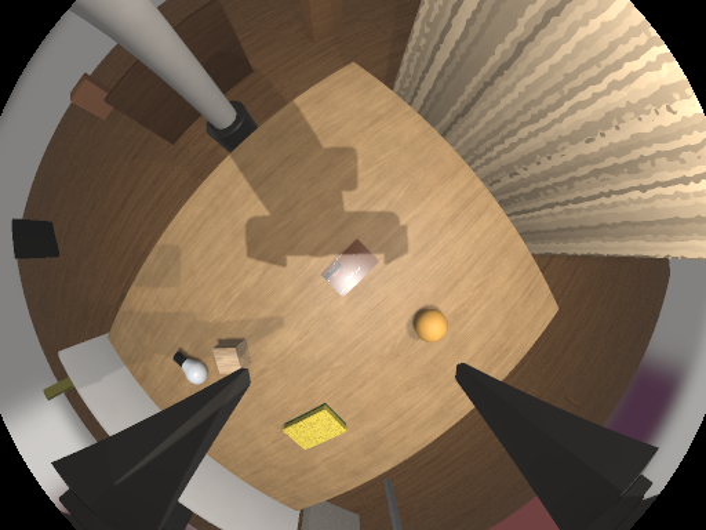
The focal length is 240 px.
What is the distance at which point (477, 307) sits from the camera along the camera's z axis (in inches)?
16.17

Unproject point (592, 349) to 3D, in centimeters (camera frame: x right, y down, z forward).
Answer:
(239.6, 84.9, 140.7)

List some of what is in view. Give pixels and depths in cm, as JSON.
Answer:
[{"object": "sponge", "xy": [315, 427], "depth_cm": 38.4}, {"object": "bulb", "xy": [190, 369], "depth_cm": 35.2}, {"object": "ball", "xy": [430, 326], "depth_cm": 35.3}, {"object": "card", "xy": [349, 268], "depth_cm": 39.6}, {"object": "block", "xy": [232, 355], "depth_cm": 34.8}]

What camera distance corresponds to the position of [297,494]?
0.421 metres

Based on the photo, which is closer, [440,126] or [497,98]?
[497,98]

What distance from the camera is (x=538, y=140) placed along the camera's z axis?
373 millimetres

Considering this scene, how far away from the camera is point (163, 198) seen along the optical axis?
119.7 cm

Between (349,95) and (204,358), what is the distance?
0.595m

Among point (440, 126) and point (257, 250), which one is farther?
point (440, 126)

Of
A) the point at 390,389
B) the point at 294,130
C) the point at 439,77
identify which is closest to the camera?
the point at 294,130

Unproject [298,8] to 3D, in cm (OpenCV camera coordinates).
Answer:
(-46.7, -219.2, 114.7)

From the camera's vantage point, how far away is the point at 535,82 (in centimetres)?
26.6

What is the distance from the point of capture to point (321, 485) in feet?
1.380

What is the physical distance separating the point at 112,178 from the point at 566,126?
2618 mm

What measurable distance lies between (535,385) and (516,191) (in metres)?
1.782

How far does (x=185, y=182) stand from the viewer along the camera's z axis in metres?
1.202

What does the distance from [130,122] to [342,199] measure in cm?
233.4

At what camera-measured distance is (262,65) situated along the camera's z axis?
1.178 meters
